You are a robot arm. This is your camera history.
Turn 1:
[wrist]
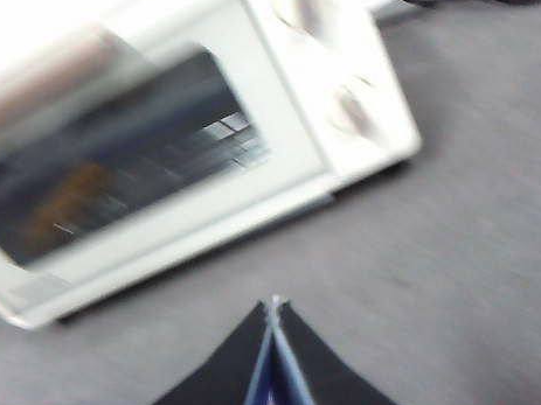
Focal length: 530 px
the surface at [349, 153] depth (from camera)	37 centimeters.
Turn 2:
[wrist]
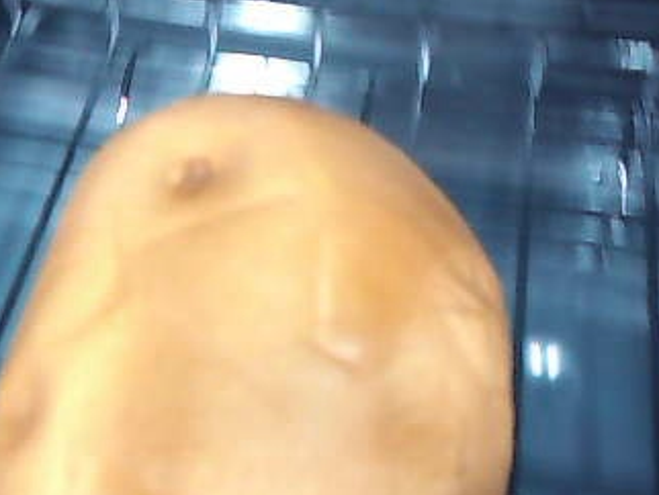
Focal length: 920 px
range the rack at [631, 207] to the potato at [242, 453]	21 centimeters.
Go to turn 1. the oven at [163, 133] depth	36 centimeters.
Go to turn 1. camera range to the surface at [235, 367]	9 centimeters.
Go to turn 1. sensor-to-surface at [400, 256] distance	34 centimeters.
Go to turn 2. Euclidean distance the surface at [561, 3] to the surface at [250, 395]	25 centimeters.
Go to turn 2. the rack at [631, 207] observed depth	26 centimeters.
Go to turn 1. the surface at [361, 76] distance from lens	34 centimeters.
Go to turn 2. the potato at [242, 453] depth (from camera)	8 centimeters.
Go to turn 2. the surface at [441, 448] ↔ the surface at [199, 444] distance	2 centimeters.
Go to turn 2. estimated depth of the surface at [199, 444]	8 centimeters.
